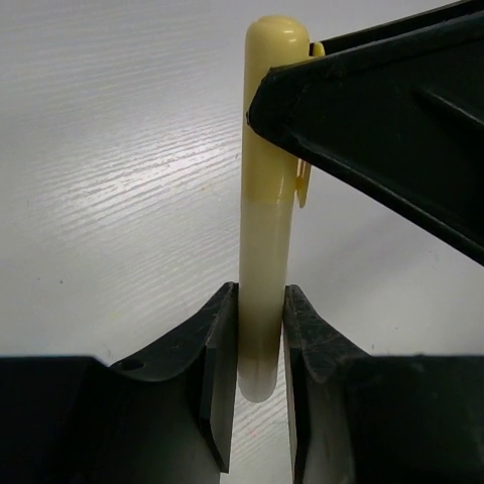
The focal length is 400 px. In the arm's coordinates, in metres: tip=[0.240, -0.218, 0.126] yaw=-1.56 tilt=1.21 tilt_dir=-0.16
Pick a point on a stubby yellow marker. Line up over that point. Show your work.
Stubby yellow marker: at (277, 40)
Spot straight below the gripper: (261, 290)
Error right in the picture: about -0.029 m (measured parallel to the ground, though from here the point appears right of the landing spot)
Error up in the picture: about 0.040 m
Picture right, in the arm's axes = (cos(yaw), sin(yaw)) = (cos(-1.56), sin(-1.56)) = (0.011, -1.000)
Picture up, in the arm's axes = (-sin(yaw), cos(yaw)) = (1.000, 0.011)
Move = error right * picture right + error up * picture up = -0.029 * (0.011, -1.000) + 0.040 * (1.000, 0.011) = (0.040, 0.029) m
Target = tip + move = (0.240, -0.218) + (0.040, 0.029) = (0.280, -0.189) m
Distance to move = sqrt(0.040^2 + 0.029^2) = 0.049 m
Lined up already (within 0.02 m)? 0.049 >= 0.02, so no
